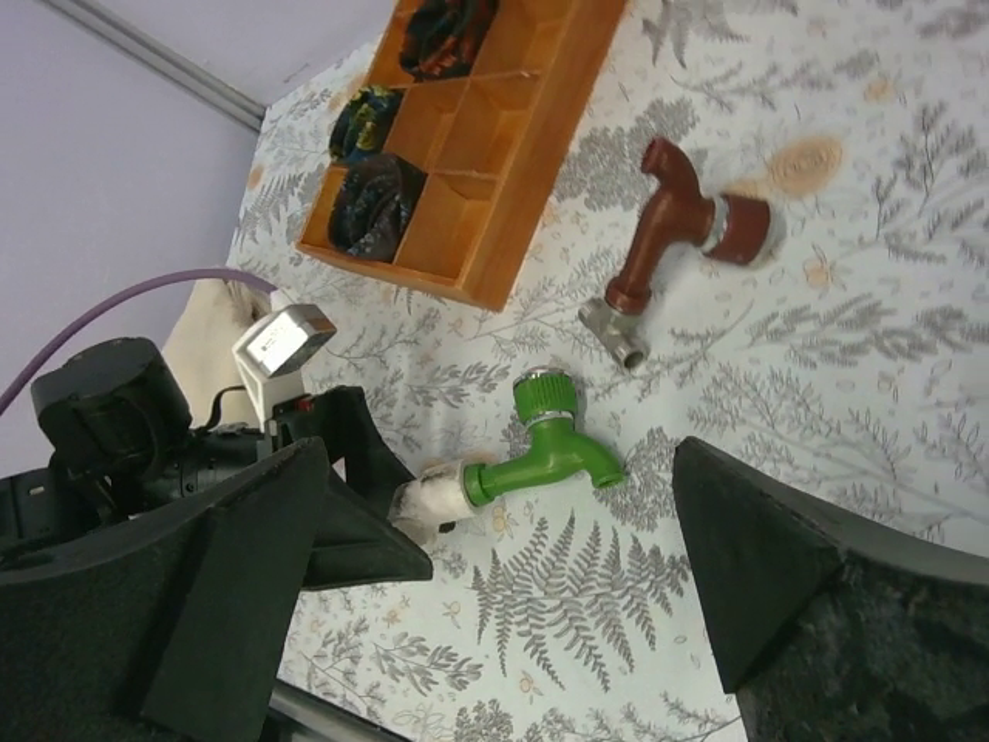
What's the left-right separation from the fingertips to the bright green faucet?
0.04 m to the right
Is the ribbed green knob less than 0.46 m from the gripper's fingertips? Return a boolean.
true
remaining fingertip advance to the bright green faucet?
approx. 0.12 m
